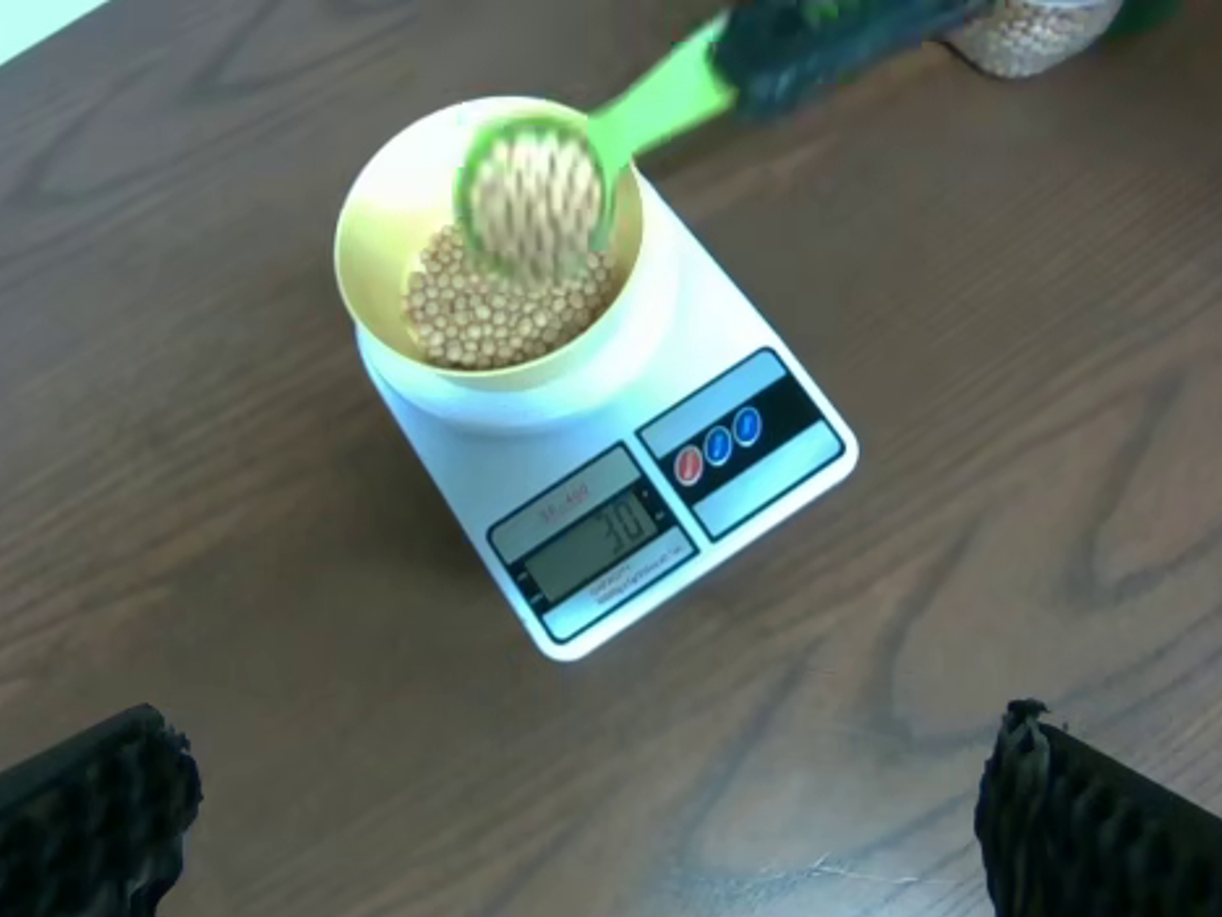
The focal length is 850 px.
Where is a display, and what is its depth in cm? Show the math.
Pixel: (614, 531)
Edge pixels: (536, 583), (644, 510)
Size in the image = √((644 − 536)² + (583 − 510)²) = 130 px
True size ≈ 5.2 cm
Depth = focal length × true size / size in the image = 850 × 5.2 / 130 = 34.0 cm
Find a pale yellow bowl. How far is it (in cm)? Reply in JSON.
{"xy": [398, 205], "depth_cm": 34.5}
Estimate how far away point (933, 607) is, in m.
0.33
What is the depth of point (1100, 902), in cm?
7.7
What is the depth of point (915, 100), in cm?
40.9
